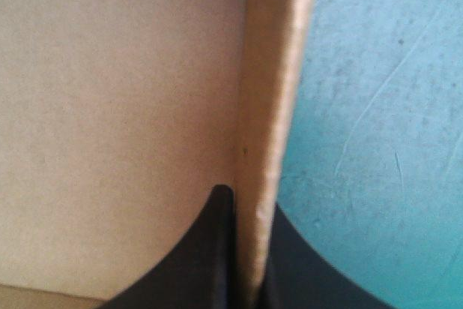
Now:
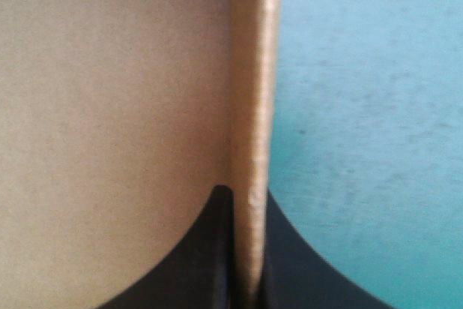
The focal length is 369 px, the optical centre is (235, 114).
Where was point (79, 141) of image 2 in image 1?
[165, 51]
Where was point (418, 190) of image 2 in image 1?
out of view
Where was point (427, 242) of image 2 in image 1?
out of view
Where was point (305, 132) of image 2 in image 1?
[404, 41]
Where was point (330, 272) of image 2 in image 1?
on the gripper
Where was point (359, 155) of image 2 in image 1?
[462, 67]
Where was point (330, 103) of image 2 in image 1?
[434, 8]
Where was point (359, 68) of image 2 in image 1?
out of view
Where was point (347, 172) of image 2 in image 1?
[448, 86]
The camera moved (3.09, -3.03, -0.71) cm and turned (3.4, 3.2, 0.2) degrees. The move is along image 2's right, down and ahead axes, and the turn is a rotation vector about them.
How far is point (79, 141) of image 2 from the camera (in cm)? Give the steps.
In image 1: (165, 51)
Lens distortion: small
Corrected for the turn = (165, 51) rotated by (-3.4, -3.2, -0.2) degrees = (144, 73)
Shift in y = 73 − 141 = -68 px
Pixels from centre = 73 − 114 = -41 px
Depth = (focal length × move down − pixels from centre × move ahead) / shift = (369 × (-3.03) − (-41) × (-0.71)) / (-68) = (-1118.07 − 29.11) / (-68) = -1147.18 / (-68) = 16.9 cm
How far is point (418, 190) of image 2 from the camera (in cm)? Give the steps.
In image 1: out of view, so can't triangulate
Depth ≈ 17.9 cm
